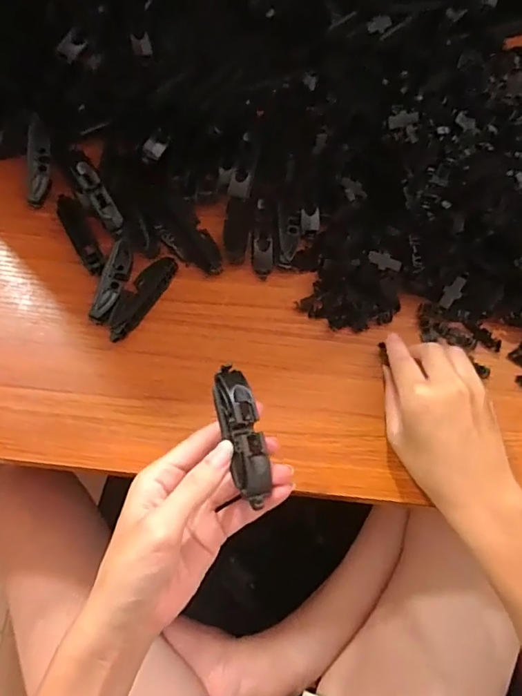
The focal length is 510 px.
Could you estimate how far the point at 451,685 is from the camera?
0.431 metres

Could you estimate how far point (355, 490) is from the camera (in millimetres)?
368

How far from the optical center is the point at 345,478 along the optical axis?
1.215 ft

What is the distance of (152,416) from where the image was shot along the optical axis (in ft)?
1.278

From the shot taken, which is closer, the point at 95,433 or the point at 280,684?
the point at 95,433

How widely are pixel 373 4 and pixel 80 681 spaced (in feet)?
1.922

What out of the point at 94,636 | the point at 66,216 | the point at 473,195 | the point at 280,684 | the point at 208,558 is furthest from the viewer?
the point at 280,684

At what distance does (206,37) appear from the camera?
18.40 inches

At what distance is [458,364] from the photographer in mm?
337

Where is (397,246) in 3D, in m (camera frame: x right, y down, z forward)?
(0.110, -0.082, 0.409)

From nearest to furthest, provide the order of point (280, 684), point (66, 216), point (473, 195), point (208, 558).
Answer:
point (208, 558)
point (473, 195)
point (66, 216)
point (280, 684)

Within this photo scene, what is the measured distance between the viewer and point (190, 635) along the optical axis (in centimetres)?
56.0

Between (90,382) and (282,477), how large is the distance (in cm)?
18.7

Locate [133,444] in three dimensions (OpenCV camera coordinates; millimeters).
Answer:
(-96, 73, 384)

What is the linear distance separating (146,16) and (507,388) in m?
0.443

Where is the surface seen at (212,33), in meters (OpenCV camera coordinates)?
(-0.045, -0.290, 0.469)

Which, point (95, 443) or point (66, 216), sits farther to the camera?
point (66, 216)

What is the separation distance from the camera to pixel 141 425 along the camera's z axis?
1.269ft

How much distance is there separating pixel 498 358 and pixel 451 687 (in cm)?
28.3

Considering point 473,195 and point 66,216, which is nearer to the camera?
point 473,195

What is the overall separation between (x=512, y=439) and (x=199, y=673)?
408 mm

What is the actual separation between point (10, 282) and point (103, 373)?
0.119 meters

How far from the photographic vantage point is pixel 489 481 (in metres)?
0.307
